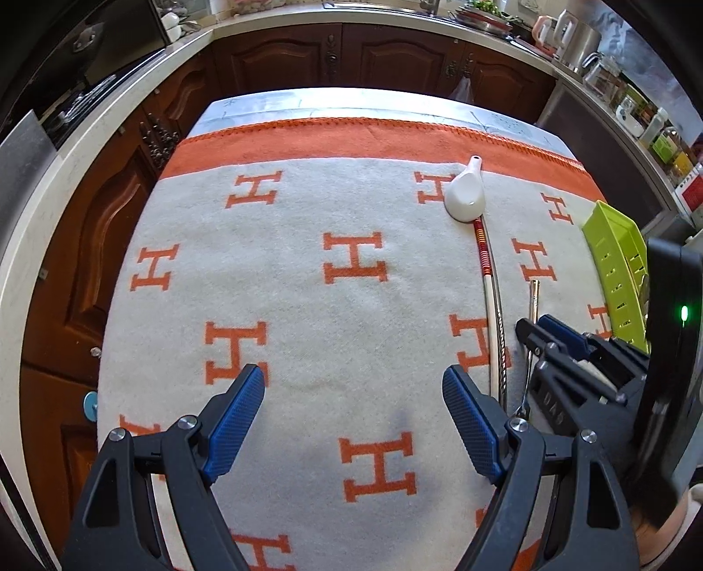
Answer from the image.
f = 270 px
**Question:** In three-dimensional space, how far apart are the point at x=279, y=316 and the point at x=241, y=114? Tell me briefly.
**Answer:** Somewhere around 30.8 cm.

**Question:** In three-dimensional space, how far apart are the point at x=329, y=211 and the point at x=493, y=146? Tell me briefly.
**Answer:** Somewhere around 25.6 cm.

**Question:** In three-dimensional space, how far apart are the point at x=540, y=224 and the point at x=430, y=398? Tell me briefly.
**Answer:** Somewhere around 22.5 cm.

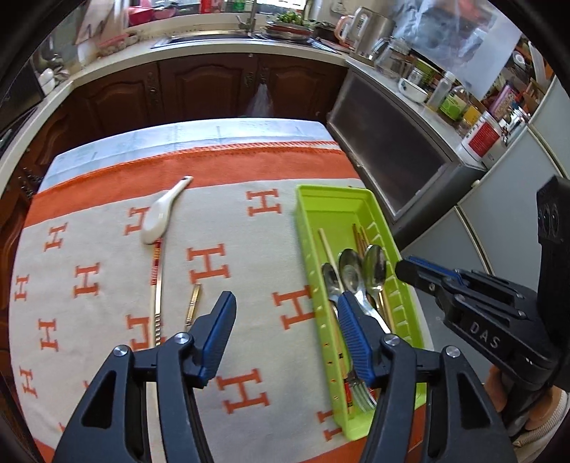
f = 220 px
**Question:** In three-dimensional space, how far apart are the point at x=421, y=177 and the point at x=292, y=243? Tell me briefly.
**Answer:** Somewhere around 51.6 cm.

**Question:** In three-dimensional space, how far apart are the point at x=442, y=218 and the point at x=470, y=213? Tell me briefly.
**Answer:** Somewhere around 9.9 cm.

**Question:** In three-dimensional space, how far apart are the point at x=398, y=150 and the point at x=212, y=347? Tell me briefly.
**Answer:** Somewhere around 74.0 cm.

